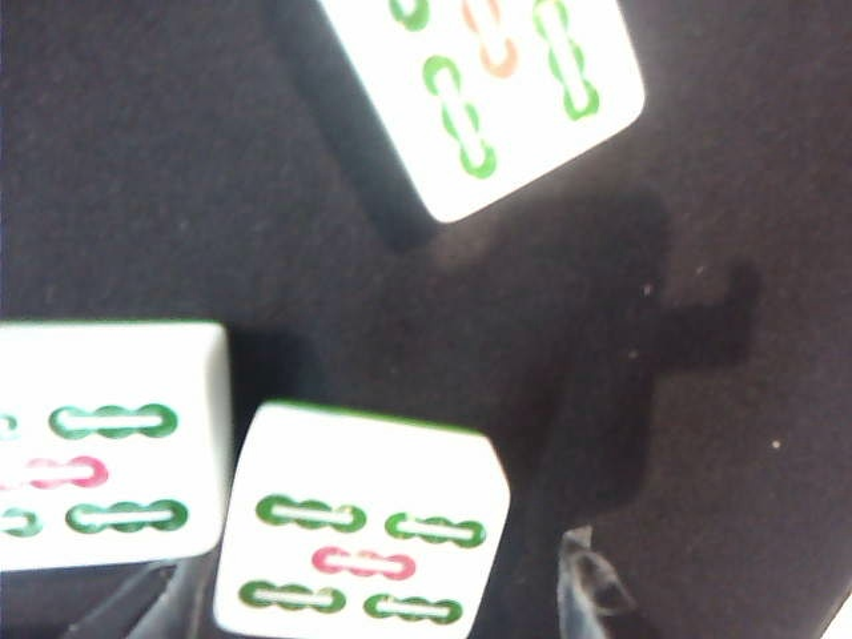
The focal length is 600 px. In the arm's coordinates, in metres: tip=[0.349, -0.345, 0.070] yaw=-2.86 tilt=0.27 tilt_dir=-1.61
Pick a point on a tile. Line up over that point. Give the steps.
Tile: at (358, 531)
Where the gripper would land: (378, 532)
Error right in the picture ≈ -0.003 m
Error up in the picture ≈ 0.001 m
Picture right, in the arm's axes = (cos(yaw), sin(yaw)) = (cos(-2.86), sin(-2.86)) = (-0.961, -0.278)
Picture up, in the arm's axes = (-sin(yaw), cos(yaw)) = (0.278, -0.961)
Move = error right * picture right + error up * picture up = -0.003 * (-0.961, -0.278) + 0.001 * (0.278, -0.961) = (0.003, 0.000) m
Goal = tip + move = (0.349, -0.345) + (0.003, 0.000) = (0.352, -0.345) m
Length of the move = sqrt(0.003^2 + 0.000^2) = 0.003 m
Lined up already (within 0.02 m)? 0.003 < 0.02, so yes
